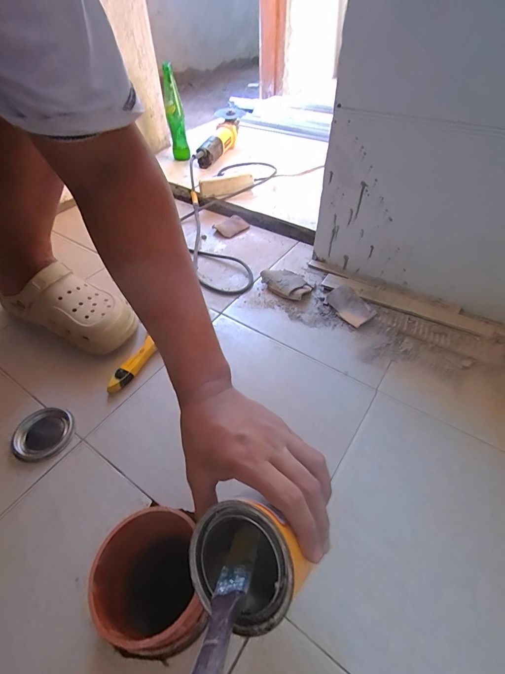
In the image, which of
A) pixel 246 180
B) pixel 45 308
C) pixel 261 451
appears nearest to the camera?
pixel 261 451

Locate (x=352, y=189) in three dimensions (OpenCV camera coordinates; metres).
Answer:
(0.175, -0.257, 0.569)

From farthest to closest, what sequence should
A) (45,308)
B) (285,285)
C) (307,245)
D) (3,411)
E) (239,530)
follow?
(307,245) > (285,285) > (45,308) > (3,411) > (239,530)

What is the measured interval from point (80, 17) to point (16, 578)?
48.9 cm

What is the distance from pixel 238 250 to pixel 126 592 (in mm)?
620

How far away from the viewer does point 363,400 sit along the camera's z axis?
47.4 cm

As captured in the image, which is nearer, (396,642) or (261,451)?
(261,451)

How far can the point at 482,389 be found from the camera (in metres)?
0.47

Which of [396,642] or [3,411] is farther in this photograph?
[3,411]

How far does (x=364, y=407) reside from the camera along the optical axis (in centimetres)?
46.8

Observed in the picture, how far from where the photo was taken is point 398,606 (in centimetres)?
31.6

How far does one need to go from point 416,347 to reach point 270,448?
1.211 ft

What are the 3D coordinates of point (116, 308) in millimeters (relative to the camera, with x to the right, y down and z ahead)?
(-224, -47, 539)

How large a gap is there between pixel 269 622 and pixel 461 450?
325mm

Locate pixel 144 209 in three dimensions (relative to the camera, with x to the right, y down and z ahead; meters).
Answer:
(-0.099, -0.116, 0.299)

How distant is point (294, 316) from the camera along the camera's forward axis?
0.59 metres

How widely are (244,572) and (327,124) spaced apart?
1233 mm

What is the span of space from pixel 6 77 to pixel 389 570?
524mm

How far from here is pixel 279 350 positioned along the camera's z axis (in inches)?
21.40

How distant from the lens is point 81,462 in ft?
1.37

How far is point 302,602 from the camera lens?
1.049 ft

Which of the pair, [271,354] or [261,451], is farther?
[271,354]

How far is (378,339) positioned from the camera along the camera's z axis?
21.53 inches
